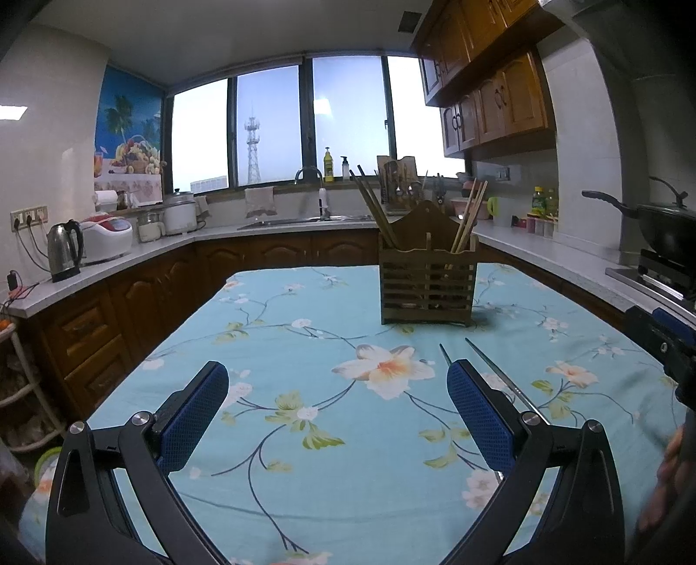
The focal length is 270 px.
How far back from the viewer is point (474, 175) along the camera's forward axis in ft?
6.081

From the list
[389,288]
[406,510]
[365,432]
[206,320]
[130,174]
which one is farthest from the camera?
[130,174]

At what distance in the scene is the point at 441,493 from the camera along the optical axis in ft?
0.447

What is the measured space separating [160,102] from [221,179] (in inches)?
42.59

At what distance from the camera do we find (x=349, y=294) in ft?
1.743

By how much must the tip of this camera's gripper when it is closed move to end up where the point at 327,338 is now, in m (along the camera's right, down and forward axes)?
(-0.010, 0.039, 0.240)

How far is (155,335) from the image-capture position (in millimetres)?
1045

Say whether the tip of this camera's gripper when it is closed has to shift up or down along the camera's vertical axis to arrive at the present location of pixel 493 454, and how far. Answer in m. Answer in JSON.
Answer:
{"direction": "down", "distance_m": 0.017}

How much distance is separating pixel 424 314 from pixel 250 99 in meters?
2.312

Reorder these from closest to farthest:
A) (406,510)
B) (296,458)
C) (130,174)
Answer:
(406,510) < (296,458) < (130,174)

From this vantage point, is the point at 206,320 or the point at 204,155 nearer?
the point at 206,320

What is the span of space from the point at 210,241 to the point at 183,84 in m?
1.764

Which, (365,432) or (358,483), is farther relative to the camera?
(365,432)

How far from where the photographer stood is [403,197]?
1652 mm

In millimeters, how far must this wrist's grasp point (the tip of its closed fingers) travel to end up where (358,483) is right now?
113

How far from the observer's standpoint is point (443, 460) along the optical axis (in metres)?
0.165

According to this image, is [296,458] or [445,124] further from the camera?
[445,124]

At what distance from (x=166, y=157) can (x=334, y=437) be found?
259.5 cm

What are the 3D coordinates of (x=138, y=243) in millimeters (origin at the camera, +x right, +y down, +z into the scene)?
(-1343, -287, 1457)

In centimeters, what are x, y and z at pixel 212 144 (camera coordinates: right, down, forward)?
(-104.2, -120.1, 189.4)

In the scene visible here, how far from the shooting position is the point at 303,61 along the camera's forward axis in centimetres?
164.7

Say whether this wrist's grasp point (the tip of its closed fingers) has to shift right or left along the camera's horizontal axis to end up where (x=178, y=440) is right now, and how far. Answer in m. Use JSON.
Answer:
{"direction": "left", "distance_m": 0.048}

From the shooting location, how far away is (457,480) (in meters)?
0.144

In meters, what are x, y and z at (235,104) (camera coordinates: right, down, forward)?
(-0.856, -1.556, 1.799)

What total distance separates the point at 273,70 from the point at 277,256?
1.717 meters

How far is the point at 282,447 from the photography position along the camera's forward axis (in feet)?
0.627

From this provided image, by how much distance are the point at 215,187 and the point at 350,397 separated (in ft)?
7.326
